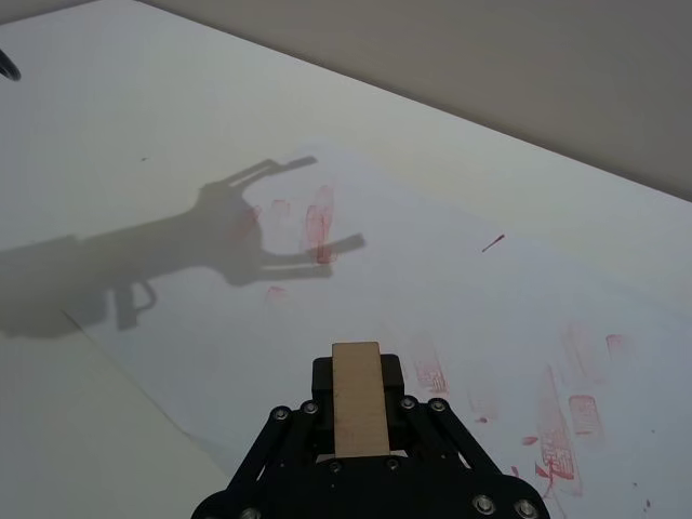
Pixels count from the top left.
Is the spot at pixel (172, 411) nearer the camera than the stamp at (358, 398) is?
no
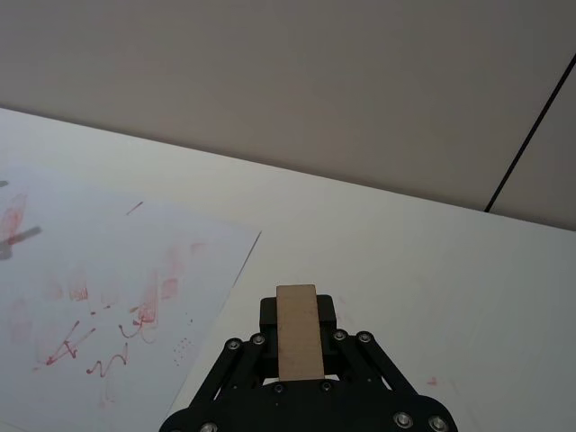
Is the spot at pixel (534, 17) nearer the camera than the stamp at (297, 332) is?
no
